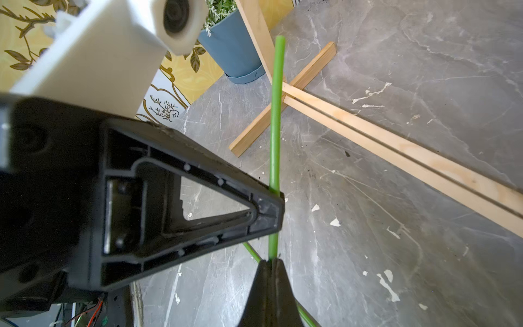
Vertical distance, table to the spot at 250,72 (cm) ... 2.0
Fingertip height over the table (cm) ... 13.8
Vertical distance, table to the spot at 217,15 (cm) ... 13.1
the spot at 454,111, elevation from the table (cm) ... 0.0
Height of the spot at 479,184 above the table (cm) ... 4.9
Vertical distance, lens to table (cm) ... 23.8
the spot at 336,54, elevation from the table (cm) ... 0.0
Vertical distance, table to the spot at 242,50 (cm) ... 7.0
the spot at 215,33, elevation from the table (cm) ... 11.7
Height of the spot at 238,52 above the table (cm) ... 7.1
